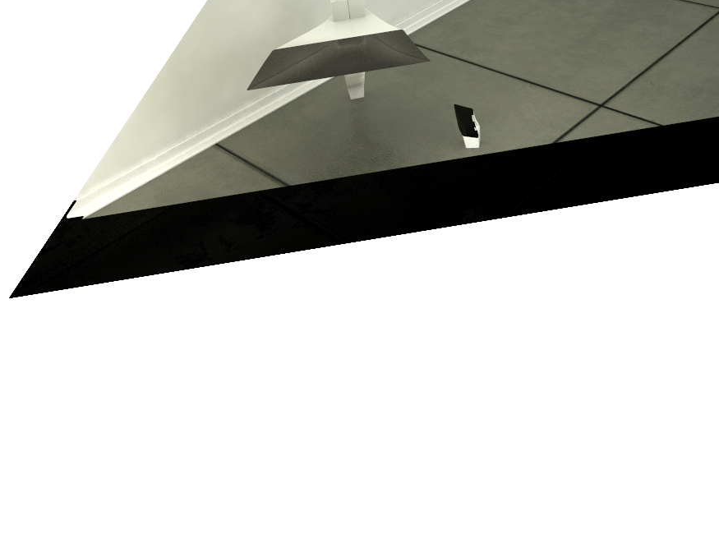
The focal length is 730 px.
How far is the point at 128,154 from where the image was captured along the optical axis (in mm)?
1515

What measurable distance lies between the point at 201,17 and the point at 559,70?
0.84 m

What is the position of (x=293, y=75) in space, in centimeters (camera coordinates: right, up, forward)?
(-14, 41, 150)

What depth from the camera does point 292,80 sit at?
1.49 meters

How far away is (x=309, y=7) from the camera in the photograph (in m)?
1.68

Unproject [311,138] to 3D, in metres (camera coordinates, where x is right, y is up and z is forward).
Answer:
(-0.11, 0.29, 1.60)

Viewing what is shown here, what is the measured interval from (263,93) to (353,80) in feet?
0.73

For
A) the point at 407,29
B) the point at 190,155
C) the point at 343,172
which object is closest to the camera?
the point at 343,172

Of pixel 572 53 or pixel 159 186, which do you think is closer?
pixel 159 186

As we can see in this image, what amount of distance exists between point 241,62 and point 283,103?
0.15 m

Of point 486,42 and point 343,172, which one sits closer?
point 343,172

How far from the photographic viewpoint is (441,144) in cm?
153

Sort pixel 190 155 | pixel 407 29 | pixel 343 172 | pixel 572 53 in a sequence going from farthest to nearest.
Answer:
pixel 407 29, pixel 572 53, pixel 190 155, pixel 343 172

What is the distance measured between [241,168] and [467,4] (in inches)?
36.2

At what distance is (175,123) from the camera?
1.56 metres

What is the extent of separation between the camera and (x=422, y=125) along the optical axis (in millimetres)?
1588

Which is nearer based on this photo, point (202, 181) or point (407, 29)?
point (202, 181)

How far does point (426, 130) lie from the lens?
1571mm

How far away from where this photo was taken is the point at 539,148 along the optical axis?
165cm

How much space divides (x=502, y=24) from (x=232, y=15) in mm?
769

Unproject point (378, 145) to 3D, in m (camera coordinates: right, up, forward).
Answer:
(0.04, 0.27, 1.55)

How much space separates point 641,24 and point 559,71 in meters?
0.32

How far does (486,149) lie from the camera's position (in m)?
1.49
